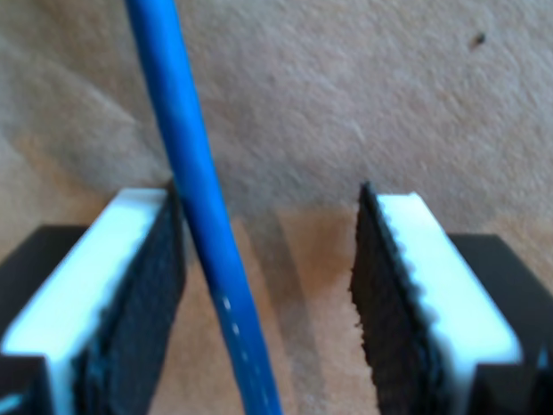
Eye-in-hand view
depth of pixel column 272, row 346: 0.123 m
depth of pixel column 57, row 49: 0.095 m
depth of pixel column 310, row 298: 0.117 m
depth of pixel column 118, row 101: 0.099 m
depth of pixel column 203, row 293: 0.117 m
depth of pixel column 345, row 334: 0.121 m
